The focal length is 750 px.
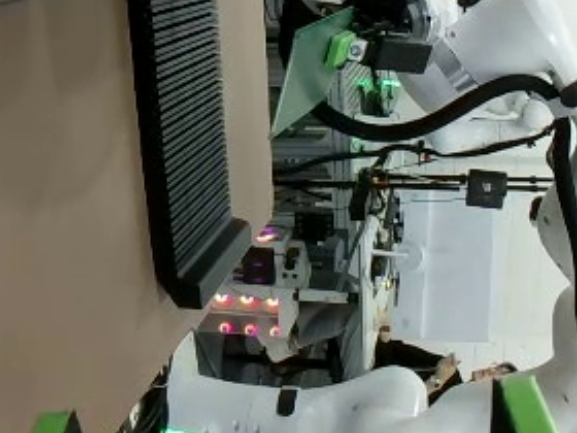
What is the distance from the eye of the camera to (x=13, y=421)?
51.7 cm

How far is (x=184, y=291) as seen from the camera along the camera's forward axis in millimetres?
766

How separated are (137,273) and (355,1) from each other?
0.33 m

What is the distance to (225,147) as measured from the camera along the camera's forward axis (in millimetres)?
875

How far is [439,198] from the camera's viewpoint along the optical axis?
109.90 inches

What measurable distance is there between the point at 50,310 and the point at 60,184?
9.9cm

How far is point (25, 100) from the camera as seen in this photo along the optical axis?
515 mm

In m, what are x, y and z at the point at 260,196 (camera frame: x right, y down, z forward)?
(-0.040, -0.028, 1.074)

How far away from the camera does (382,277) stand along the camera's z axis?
293.2 cm

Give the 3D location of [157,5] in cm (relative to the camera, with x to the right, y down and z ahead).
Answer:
(-12.3, -20.0, 68.0)

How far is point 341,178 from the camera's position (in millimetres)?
2699

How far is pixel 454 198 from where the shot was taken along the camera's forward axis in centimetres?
276.2

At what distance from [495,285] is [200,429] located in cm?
192.7

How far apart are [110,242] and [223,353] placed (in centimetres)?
281.1

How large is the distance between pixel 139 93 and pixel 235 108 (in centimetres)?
26.6

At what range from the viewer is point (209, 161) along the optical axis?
2.729ft

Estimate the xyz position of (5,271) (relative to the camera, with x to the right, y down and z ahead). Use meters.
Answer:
(-0.200, 0.039, 0.503)

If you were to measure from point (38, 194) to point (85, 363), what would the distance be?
0.545 ft
